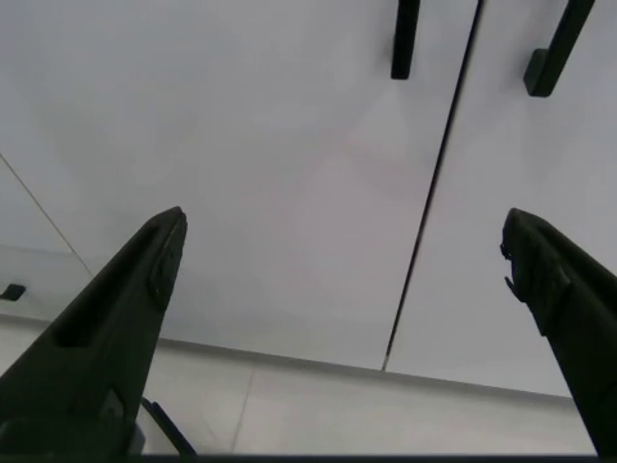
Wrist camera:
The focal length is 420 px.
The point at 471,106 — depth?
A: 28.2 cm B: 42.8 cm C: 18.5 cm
A
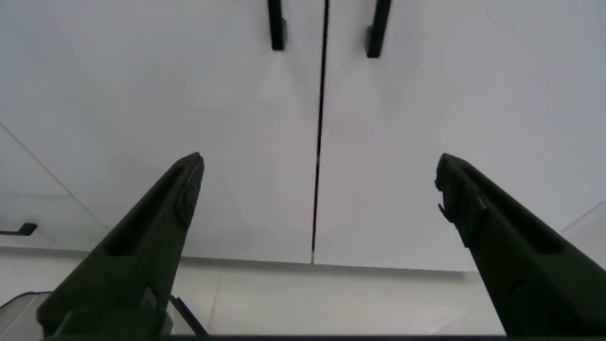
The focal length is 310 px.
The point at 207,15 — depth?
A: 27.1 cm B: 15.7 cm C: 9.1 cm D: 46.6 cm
A
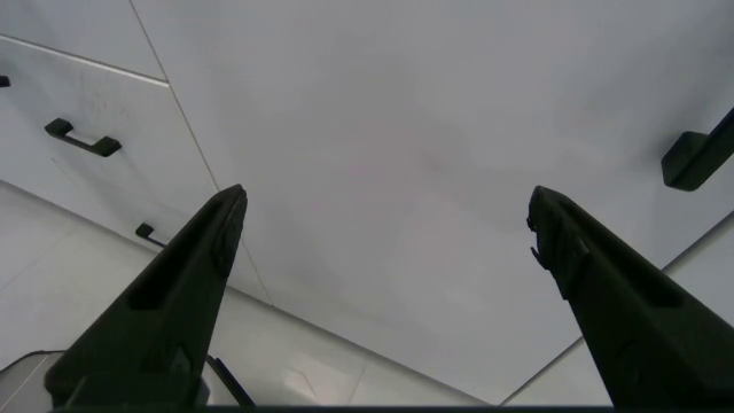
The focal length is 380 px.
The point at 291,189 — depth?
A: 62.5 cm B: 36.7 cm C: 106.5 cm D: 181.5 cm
B
